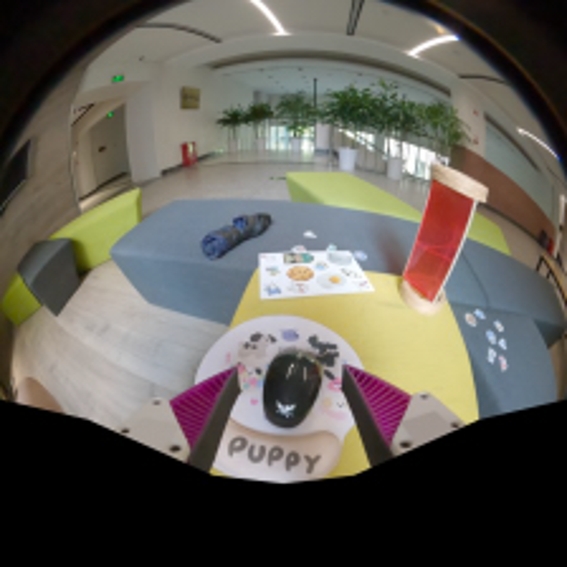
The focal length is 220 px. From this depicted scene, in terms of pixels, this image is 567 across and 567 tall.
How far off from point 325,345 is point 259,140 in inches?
256.44

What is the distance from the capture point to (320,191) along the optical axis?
0.996m

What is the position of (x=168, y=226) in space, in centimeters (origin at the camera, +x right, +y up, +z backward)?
(-42.7, 20.9, -72.2)

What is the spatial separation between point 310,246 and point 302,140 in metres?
5.879

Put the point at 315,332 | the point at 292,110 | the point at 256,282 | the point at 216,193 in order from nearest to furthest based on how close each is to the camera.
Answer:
the point at 315,332
the point at 256,282
the point at 216,193
the point at 292,110

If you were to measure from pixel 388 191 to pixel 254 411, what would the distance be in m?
3.052

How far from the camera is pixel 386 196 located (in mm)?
1004

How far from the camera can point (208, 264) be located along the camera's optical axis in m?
0.552

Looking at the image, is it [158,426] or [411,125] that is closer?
[158,426]

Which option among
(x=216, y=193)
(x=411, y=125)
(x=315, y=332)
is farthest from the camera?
(x=411, y=125)

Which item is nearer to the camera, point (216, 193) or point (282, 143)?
point (216, 193)

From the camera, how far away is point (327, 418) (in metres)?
0.216

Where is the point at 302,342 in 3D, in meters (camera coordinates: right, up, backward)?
(0.026, -0.084, -0.301)

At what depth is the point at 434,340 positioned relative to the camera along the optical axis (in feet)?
0.980

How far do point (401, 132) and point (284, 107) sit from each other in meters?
3.323

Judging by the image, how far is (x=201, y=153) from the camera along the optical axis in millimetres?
4793

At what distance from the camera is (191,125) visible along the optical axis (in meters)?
3.987

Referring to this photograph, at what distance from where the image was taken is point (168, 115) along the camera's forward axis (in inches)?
125.36

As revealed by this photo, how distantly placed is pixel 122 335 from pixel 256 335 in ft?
2.734

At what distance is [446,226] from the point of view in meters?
0.261

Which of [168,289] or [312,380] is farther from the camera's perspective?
[168,289]

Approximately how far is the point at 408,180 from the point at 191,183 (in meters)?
3.784

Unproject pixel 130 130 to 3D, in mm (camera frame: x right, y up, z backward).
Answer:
(-3381, 3360, -2966)
